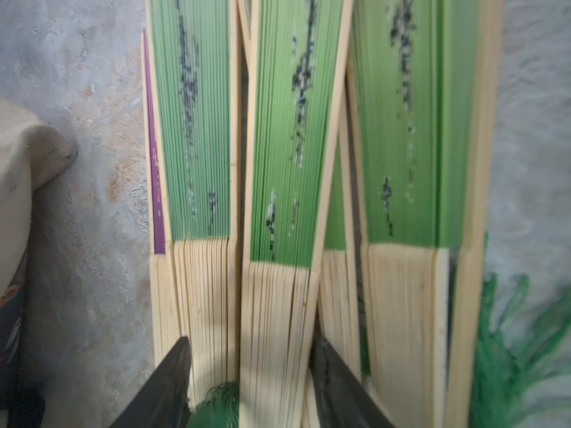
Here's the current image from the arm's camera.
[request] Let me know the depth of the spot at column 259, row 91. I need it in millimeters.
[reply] 81 mm
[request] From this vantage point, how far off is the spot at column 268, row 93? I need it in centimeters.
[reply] 8.1 cm
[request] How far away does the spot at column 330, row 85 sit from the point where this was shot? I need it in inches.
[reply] 3.1 in
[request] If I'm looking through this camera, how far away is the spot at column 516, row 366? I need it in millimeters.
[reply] 90 mm
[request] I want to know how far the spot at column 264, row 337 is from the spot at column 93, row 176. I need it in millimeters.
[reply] 147 mm
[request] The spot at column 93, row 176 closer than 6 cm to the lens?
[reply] no
